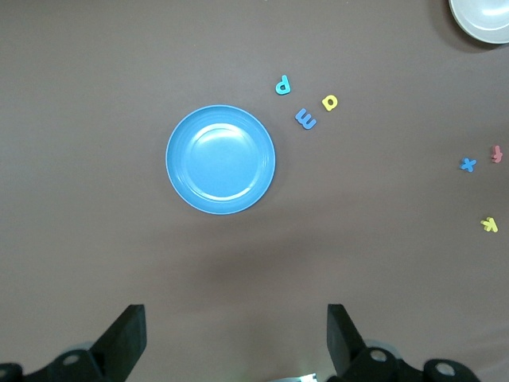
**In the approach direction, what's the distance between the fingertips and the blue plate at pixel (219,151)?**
roughly 419 mm

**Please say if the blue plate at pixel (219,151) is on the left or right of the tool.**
left

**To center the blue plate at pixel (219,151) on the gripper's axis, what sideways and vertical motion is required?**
left 59 mm and up 105 mm

